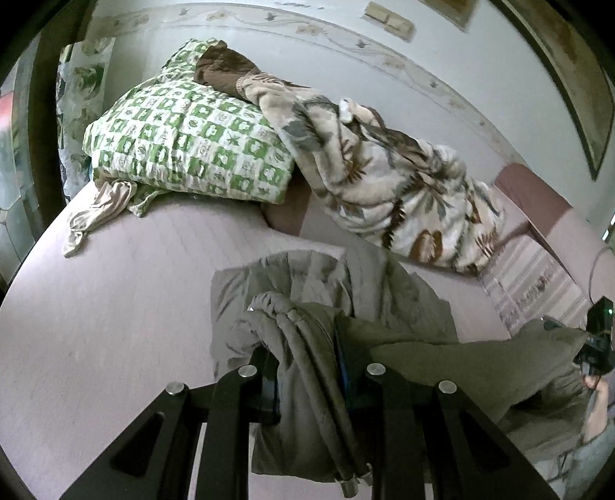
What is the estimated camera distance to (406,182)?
0.599m

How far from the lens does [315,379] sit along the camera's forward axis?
0.084 metres

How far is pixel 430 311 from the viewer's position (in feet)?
1.253

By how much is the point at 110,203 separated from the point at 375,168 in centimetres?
65.4

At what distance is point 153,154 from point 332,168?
39.0cm

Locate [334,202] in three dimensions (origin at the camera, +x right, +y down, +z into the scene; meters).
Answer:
(0.061, -0.111, 0.543)

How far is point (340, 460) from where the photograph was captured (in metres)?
0.061

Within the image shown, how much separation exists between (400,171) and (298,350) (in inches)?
25.15

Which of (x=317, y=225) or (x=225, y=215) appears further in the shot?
(x=317, y=225)

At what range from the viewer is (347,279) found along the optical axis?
355 millimetres

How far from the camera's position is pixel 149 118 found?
0.364 meters

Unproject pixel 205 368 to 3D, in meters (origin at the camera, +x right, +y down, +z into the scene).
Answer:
(-0.141, 0.160, 0.274)

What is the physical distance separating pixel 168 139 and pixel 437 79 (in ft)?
2.859

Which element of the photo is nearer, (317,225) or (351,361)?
(351,361)

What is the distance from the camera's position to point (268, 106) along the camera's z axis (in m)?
0.427

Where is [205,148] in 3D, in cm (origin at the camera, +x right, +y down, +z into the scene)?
(-19.3, -19.7, 39.6)

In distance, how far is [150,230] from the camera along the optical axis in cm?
40.9

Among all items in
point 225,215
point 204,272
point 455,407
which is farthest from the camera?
point 225,215

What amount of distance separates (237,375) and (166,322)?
301 mm

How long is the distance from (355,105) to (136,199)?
25.54 inches

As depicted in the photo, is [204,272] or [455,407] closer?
[455,407]

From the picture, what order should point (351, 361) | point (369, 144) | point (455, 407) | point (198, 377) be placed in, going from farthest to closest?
point (369, 144)
point (198, 377)
point (351, 361)
point (455, 407)

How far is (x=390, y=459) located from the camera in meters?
0.038
